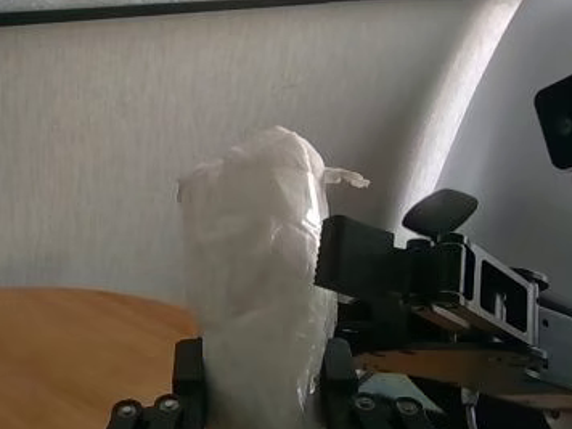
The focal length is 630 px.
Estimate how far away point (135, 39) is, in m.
0.634
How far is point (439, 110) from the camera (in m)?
1.305
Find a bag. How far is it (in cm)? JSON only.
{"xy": [264, 273], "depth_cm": 16.7}
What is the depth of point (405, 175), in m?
1.319
